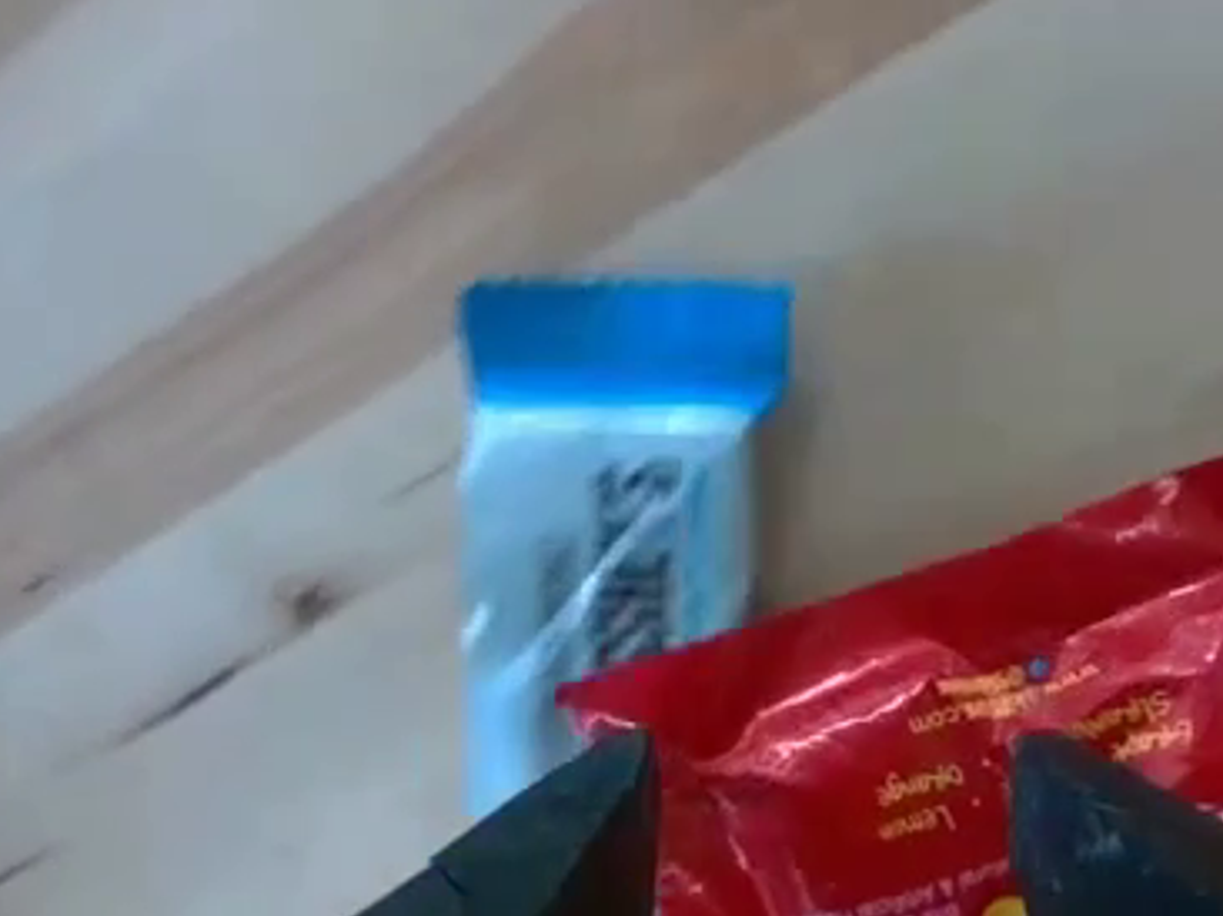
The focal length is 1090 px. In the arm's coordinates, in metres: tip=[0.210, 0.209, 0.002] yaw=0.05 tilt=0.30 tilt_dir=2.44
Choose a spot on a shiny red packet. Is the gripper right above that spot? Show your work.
Shiny red packet: at (910, 770)
Going straight down, the gripper lands at: (848, 786)
Gap right in the image: about 0.006 m
Gap up in the image: about 0.002 m
Image right, in the arm's axes = (cos(yaw), sin(yaw)) = (cos(0.05), sin(0.05)) = (0.999, 0.050)
Image up, in the arm's axes = (-sin(yaw), cos(yaw)) = (-0.050, 0.999)
Move = gap right * image right + gap up * image up = 0.006 * (0.999, 0.050) + 0.002 * (-0.050, 0.999) = (0.006, 0.002) m
Target = tip + move = (0.210, 0.209) + (0.006, 0.002) = (0.216, 0.211) m
Distance to move = sqrt(0.006^2 + 0.002^2) = 0.006 m
Lined up (within 0.02 m)? 0.006 < 0.02, so yes
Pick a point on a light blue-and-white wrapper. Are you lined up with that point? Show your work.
Light blue-and-white wrapper: at (613, 523)
Going straight down, the gripper lands at: (848, 786)
Gap right in the image: about -0.026 m
Gap up in the image: about 0.026 m
Image right, in the arm's axes = (cos(yaw), sin(yaw)) = (cos(0.05), sin(0.05)) = (0.999, 0.050)
Image up, in the arm's axes = (-sin(yaw), cos(yaw)) = (-0.050, 0.999)
Move = gap right * image right + gap up * image up = -0.026 * (0.999, 0.050) + 0.026 * (-0.050, 0.999) = (-0.027, 0.025) m
Target = tip + move = (0.210, 0.209) + (-0.027, 0.025) = (0.183, 0.234) m
Distance to move = sqrt((-0.027)^2 + 0.025^2) = 0.037 m
Lined up (within 0.02 m)? 0.037 >= 0.02, so no
